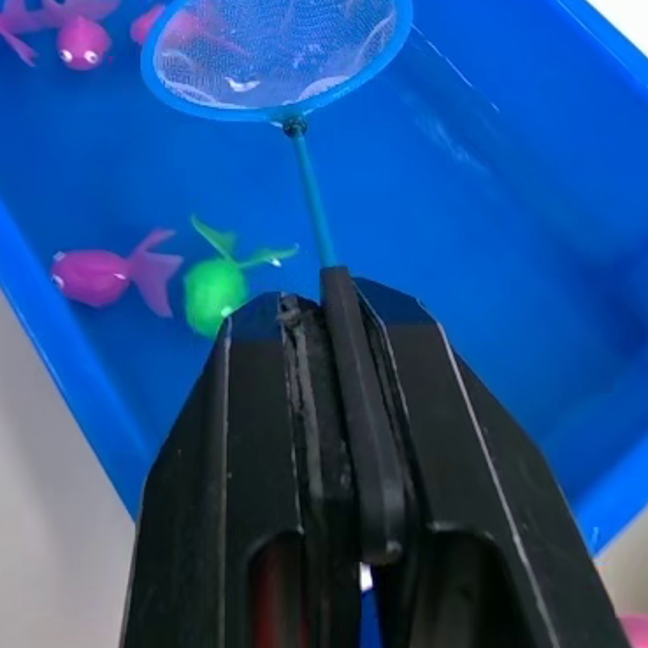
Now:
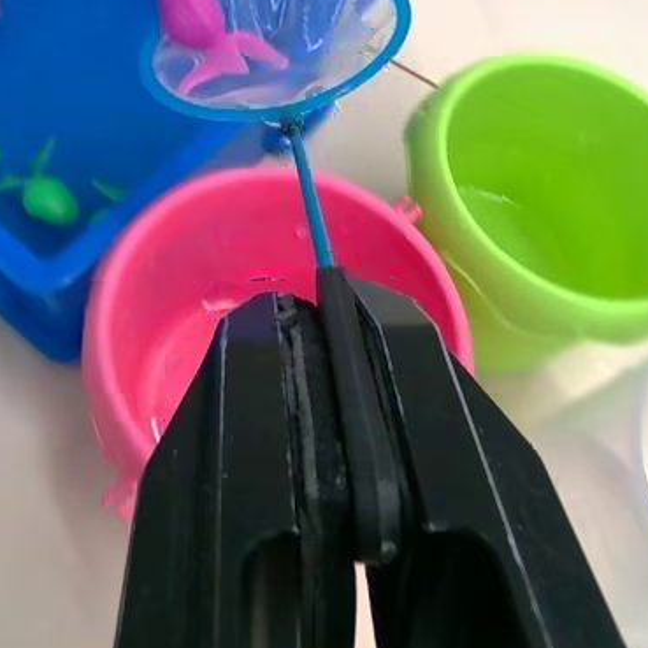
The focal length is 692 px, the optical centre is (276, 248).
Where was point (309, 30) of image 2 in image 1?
moved
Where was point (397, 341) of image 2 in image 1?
on the gripper
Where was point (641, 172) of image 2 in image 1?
out of view
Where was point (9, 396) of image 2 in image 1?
out of view
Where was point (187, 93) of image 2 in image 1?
moved
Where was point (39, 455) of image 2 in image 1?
out of view
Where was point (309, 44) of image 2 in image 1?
moved
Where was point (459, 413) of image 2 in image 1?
on the gripper
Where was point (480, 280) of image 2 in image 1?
out of view
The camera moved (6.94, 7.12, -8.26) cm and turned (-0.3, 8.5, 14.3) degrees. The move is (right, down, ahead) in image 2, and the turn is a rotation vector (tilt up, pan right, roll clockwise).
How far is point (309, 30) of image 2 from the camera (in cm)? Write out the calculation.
In image 1: it moved, so can't triangulate
Depth by eye ≈ 19.4 cm
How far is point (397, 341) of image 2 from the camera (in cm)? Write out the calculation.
In image 1: it moves with the camera, so can't triangulate
Depth by eye ≈ 7.1 cm
